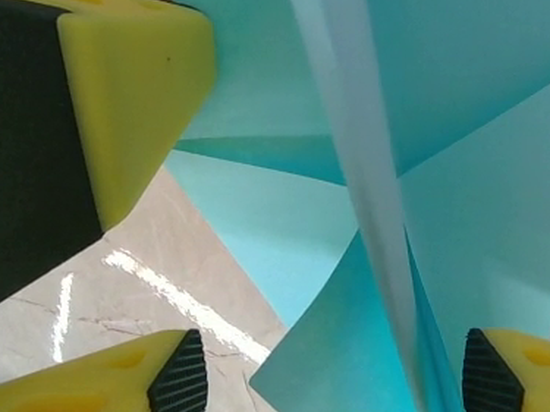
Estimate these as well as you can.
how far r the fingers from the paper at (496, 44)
6.1 centimeters
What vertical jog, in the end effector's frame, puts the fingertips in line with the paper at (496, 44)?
up by 4.2 centimeters
